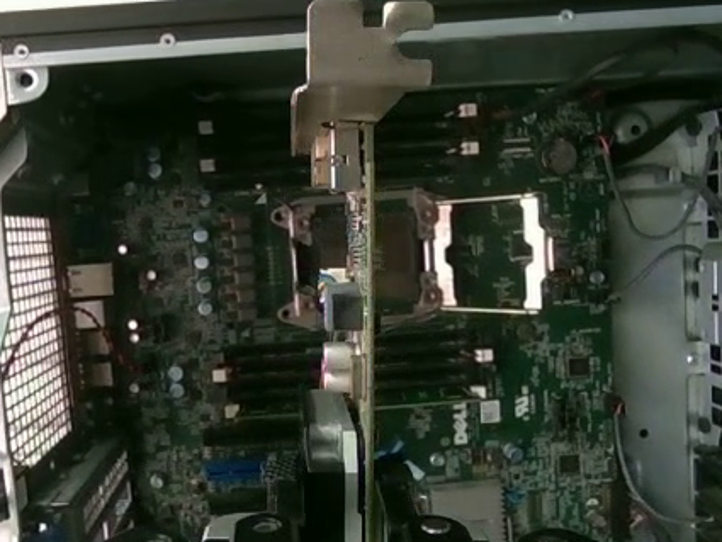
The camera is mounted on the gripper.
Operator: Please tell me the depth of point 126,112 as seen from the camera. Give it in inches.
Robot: I'd say 14.3 inches.
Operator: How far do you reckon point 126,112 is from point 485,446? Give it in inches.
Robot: It comes to 11.1 inches.
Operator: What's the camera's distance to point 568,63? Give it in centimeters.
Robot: About 32.3 centimeters from the camera.
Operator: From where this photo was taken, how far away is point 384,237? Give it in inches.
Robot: Looks like 15.1 inches.
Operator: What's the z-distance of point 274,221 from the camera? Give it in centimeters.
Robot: I'd say 37.8 centimeters.
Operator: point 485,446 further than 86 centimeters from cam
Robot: no
